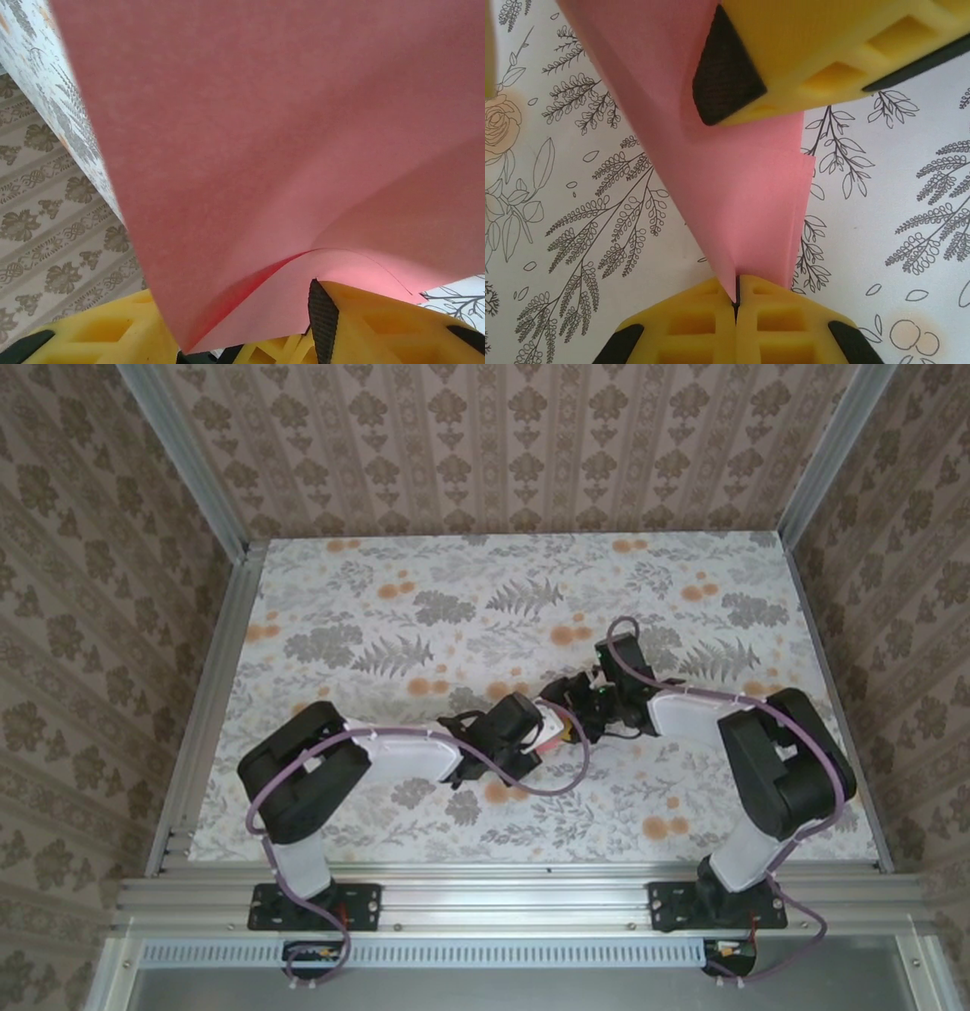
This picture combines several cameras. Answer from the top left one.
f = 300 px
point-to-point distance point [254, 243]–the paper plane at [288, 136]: 1 in
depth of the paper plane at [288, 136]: 2 in
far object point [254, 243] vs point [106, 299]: point [106, 299]
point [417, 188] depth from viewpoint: 3 in
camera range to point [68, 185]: 26 in
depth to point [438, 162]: 3 in
